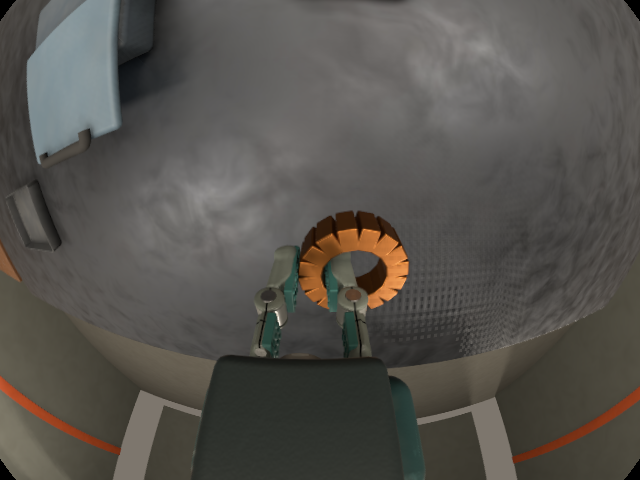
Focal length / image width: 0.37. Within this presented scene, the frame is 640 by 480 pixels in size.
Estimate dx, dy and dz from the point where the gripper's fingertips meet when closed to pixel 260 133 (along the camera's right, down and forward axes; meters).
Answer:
(-0.047, -0.106, 0.062)

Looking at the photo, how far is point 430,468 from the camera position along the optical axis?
11.253ft

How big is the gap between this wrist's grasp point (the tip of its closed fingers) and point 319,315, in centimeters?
21.0

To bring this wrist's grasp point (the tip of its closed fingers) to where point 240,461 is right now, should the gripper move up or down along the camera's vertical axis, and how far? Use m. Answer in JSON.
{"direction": "down", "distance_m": 0.016}

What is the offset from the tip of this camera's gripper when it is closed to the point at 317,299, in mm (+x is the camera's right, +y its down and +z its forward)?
(3, 17, 4)

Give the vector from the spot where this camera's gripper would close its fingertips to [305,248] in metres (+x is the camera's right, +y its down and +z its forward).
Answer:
(-0.003, -0.011, -0.010)

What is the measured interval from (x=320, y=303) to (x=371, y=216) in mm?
54

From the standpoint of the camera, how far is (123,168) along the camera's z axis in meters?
0.190

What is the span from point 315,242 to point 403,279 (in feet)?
0.163

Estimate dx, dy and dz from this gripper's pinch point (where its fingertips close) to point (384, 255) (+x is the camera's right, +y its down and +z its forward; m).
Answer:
(0.034, -0.008, -0.013)

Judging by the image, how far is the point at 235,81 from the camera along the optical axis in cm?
15.4

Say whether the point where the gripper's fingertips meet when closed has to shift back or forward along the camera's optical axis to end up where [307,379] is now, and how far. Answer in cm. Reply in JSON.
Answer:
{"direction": "back", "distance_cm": 8.6}

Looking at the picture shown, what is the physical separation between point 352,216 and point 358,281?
44 millimetres

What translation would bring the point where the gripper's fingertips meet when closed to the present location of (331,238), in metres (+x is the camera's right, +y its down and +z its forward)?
(0.009, -0.016, -0.018)

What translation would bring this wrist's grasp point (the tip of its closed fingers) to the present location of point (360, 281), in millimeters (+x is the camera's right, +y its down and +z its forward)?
(27, 9, 13)

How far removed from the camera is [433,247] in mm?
244

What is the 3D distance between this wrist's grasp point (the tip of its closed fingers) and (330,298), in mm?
24

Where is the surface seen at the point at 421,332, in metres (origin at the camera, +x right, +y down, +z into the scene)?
(0.167, 0.152, 0.339)

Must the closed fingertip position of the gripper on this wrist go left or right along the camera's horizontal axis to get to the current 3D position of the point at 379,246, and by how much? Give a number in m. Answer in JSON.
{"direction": "right", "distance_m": 0.031}

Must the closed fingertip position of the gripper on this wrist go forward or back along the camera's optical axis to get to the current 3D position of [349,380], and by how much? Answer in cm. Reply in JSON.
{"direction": "back", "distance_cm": 8.6}
